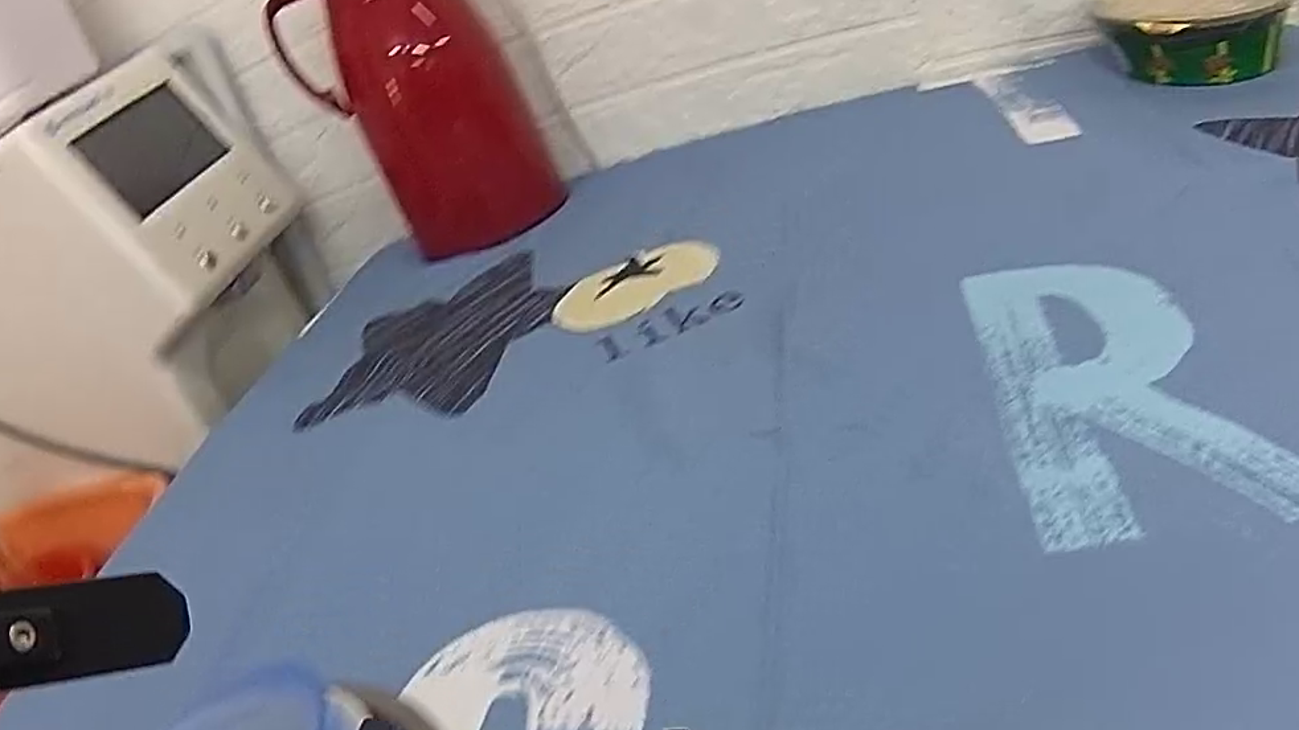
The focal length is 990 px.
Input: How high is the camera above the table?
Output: ~8.9 inches
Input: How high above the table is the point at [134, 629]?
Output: ~5.8 inches
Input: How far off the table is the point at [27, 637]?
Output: ~6.4 inches
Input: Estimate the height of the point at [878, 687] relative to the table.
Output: ~0.0 inches
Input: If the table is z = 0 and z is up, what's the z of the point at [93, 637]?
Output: ~6.0 inches
